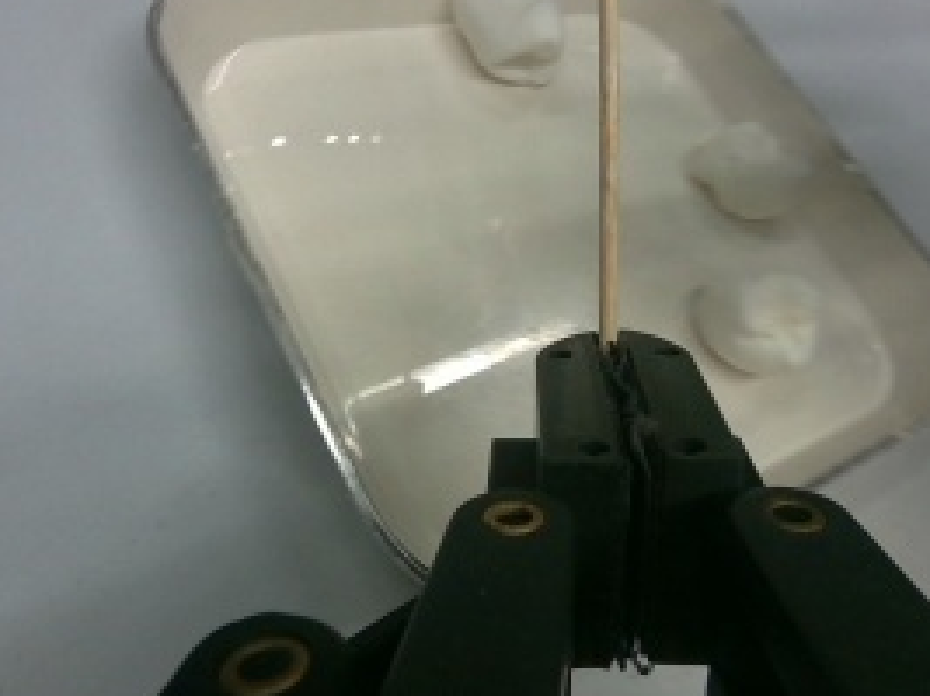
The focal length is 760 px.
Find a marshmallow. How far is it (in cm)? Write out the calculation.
Position in the image: (506, 15)
Endpoints: (470, 50), (554, 8)
Apparent size = sqrt((554 - 470)^2 + (50 - 8)^2) = 94 px
Physical size ≈ 2.4 cm
Distance = focal length * physical size / apparent size = 760 * 2.4 / 94 = 19.4 cm
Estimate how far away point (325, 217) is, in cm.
15.5
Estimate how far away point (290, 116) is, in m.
0.164
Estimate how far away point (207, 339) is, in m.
0.136
